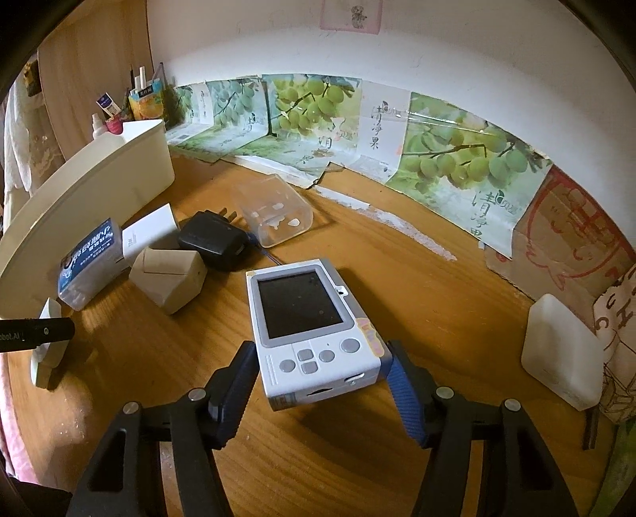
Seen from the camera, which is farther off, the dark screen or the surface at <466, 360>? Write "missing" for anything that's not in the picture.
The surface at <466, 360>.
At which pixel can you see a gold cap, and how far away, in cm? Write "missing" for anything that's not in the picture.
missing
